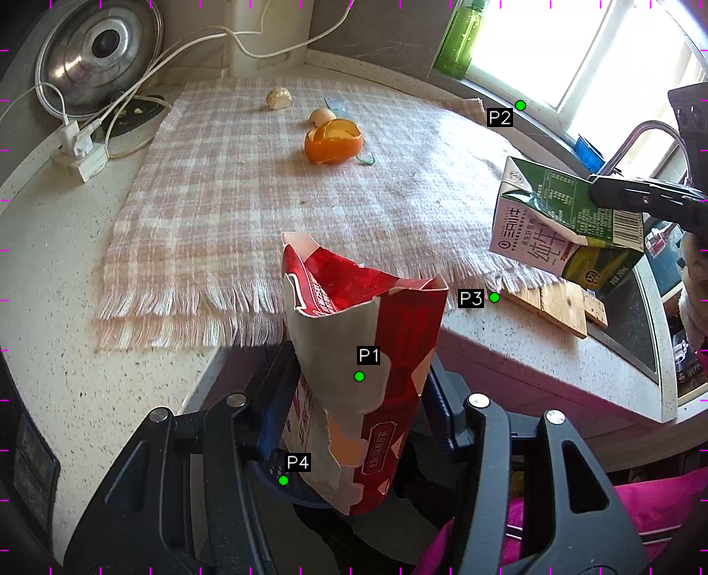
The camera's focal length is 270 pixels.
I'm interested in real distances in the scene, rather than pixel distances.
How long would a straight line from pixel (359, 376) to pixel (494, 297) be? 22.7 cm
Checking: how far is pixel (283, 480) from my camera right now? Pixel (283, 480) sits about 35.4 cm away.
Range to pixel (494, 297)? It's 25.3 cm away.
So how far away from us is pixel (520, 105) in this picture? That's 53.6 cm.
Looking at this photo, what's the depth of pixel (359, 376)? It's roughly 7.5 cm from the lens.
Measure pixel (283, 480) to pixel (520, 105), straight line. Best guess: 101.8 cm.
